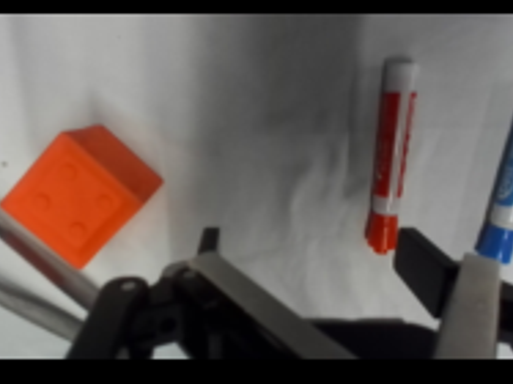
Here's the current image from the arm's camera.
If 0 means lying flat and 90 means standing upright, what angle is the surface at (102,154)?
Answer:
88°
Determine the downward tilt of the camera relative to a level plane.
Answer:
75°
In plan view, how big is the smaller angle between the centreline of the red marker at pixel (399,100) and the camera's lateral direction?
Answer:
89°
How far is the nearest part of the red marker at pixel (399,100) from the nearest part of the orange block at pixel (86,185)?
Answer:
14.3 centimeters
